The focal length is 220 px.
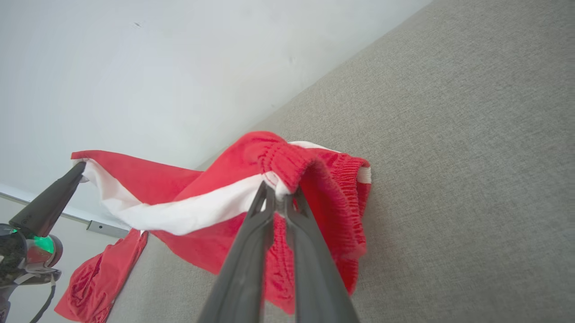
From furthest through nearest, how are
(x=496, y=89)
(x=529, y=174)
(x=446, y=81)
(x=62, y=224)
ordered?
(x=62, y=224), (x=446, y=81), (x=496, y=89), (x=529, y=174)

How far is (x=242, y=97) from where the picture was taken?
525 mm

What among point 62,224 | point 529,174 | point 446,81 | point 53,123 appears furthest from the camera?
point 62,224

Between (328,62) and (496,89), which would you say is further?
(328,62)

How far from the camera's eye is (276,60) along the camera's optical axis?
1.517ft

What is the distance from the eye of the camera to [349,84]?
0.283 meters

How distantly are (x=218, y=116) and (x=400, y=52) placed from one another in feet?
1.433

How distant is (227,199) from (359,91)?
213 millimetres

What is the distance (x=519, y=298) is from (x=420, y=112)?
145mm

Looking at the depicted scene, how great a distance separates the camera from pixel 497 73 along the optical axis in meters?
0.169

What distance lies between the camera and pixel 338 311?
50 mm

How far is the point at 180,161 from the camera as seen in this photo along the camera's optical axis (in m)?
0.687

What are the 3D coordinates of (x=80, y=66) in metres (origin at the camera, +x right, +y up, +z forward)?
(-0.449, 0.205, 0.459)

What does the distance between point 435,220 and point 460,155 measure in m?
0.052

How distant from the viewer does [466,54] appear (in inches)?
7.71

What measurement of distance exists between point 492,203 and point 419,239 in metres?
0.049

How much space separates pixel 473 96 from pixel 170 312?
40.2cm

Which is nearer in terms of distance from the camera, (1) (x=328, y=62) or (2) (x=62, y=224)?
(1) (x=328, y=62)

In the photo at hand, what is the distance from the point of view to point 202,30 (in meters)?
0.414

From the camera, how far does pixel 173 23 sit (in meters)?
0.403

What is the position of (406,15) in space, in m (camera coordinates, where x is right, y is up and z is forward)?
(0.224, 0.271, 0.401)

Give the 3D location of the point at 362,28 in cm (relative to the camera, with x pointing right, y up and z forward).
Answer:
(14.5, 25.4, 42.0)

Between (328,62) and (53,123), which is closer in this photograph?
(328,62)
